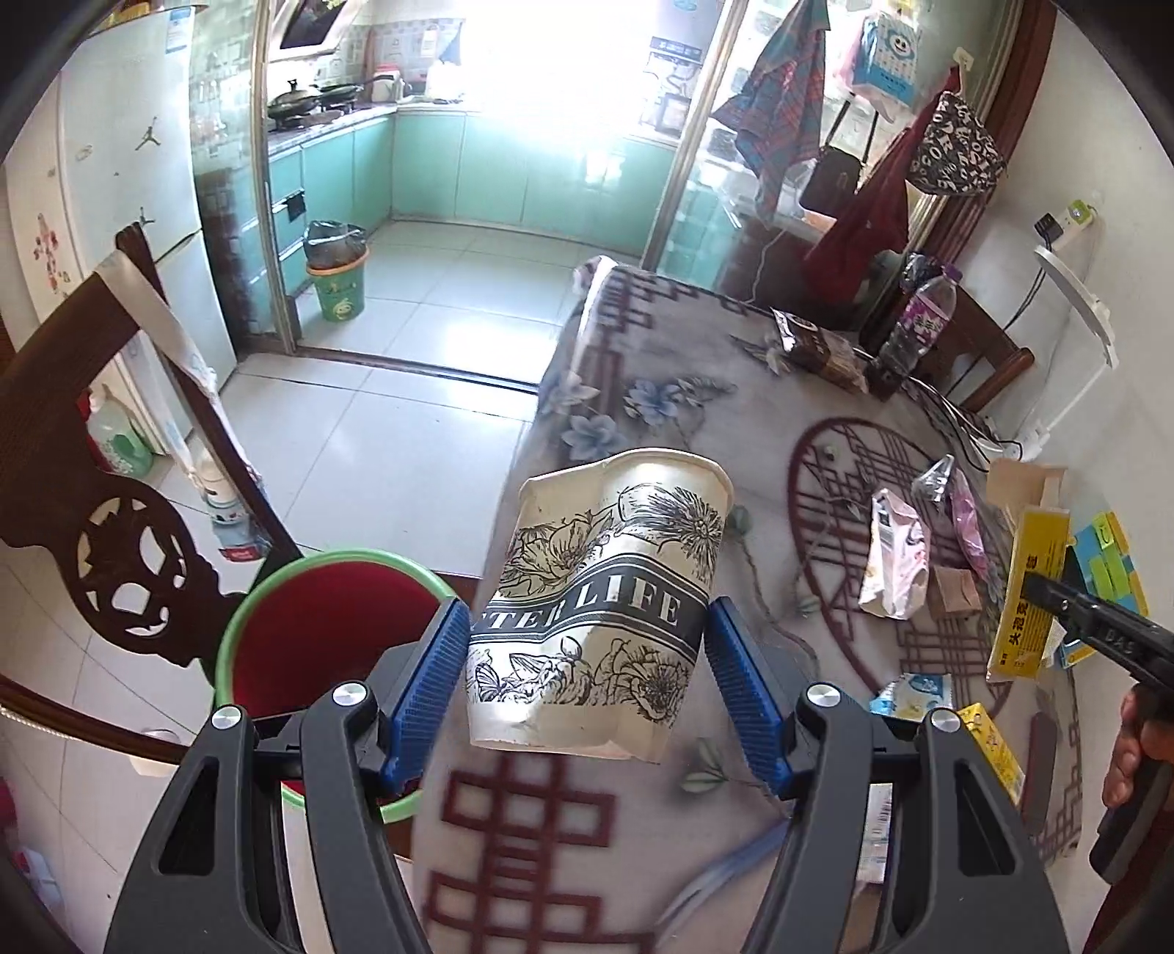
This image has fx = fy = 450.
Can the hand, opened 4 centimeters, get around the paper cup at pixel (x=610, y=602)? (yes/no)
=> No
How far is the paper cup at pixel (x=610, y=602) from the desk at pixel (x=610, y=412) (cm)? Reply in plain English.
=> Roughly 34.2 centimeters.
How far is the desk at pixel (x=610, y=412) from where the picture was taken (cm)? Reply in plain English.
=> The desk at pixel (x=610, y=412) sits about 42.5 centimeters away.
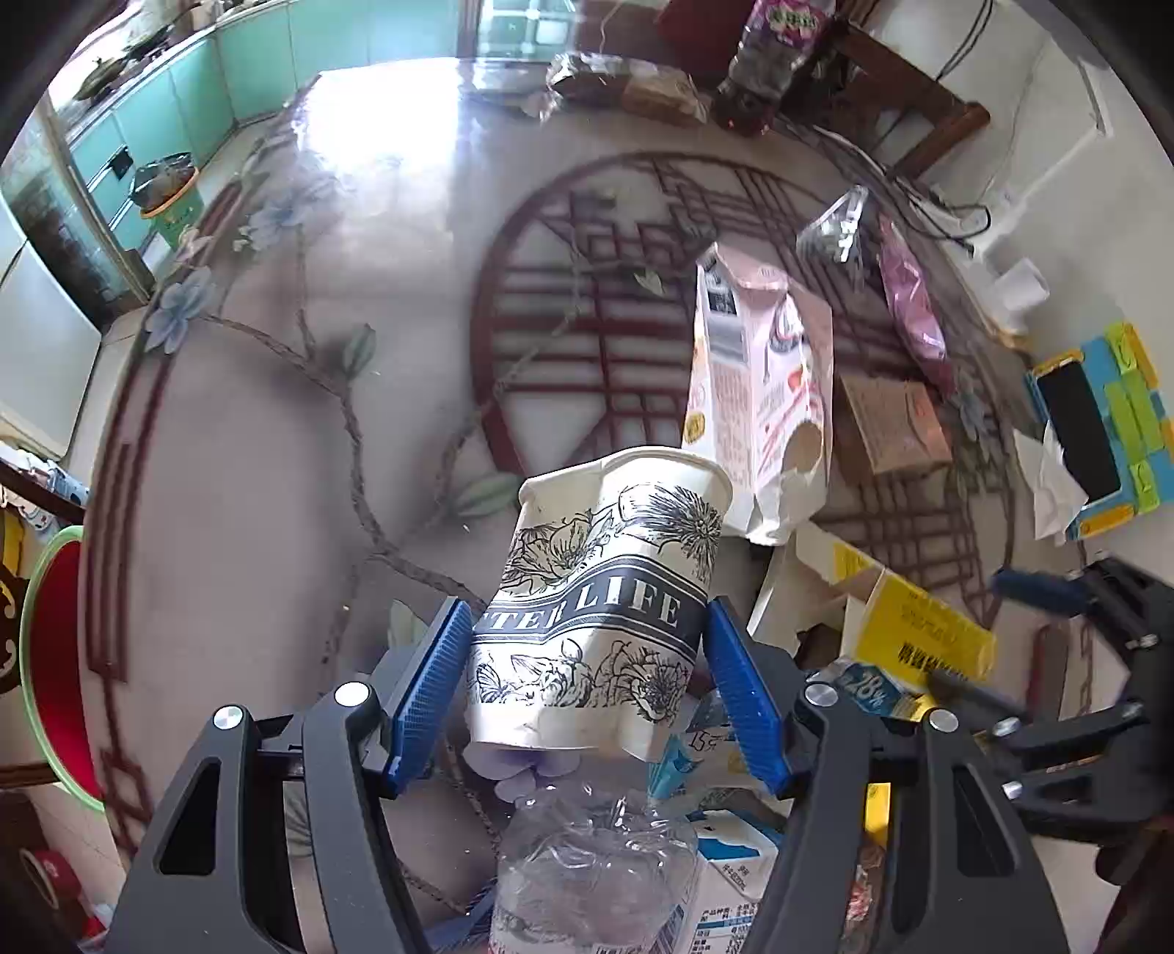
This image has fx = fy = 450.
Can the hand, opened 4 centimeters, get around the white paper cup at pixel (x=608, y=608)? (yes/no)
=> No
How far is the pink milk carton at pixel (x=756, y=389) from the white paper cup at pixel (x=608, y=608) (cm)? Reply in plain English.
=> Roughly 13.0 centimeters.
How far is the brown packet at pixel (x=891, y=426) from where the picture was taken (cm)? Reply in plain English.
=> The brown packet at pixel (x=891, y=426) sits about 20.6 centimeters away.
